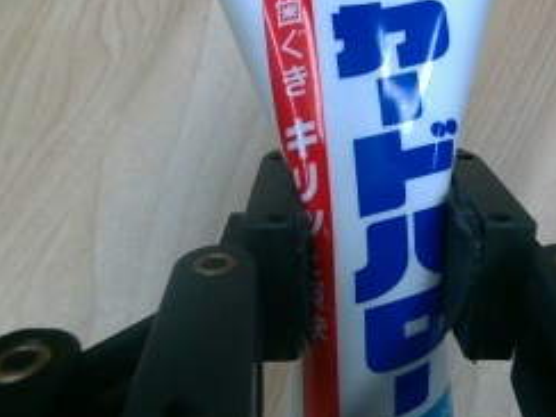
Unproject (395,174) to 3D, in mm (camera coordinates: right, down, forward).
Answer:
(21, -6, 84)

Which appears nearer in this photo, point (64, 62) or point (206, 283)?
point (206, 283)

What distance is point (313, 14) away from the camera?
7.7 centimetres

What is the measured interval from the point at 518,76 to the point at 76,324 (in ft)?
0.539

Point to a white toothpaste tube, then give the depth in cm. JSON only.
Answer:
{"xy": [386, 149], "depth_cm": 8.3}

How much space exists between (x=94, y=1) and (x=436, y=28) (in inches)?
5.89

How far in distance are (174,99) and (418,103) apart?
0.111 meters

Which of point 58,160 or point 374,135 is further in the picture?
point 58,160

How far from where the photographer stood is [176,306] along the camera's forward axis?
2.71 inches

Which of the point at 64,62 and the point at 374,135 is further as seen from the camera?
the point at 64,62

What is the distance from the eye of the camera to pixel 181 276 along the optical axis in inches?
2.96

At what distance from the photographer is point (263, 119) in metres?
0.167

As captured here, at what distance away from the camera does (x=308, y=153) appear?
8.4cm

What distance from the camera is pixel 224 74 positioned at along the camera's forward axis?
0.172 metres

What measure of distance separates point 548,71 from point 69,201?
16.6 cm

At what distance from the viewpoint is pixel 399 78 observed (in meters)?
0.079

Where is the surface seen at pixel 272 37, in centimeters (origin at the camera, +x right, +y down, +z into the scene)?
(-0.1, -2.8, 7.9)

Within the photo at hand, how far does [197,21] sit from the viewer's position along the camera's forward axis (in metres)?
0.178
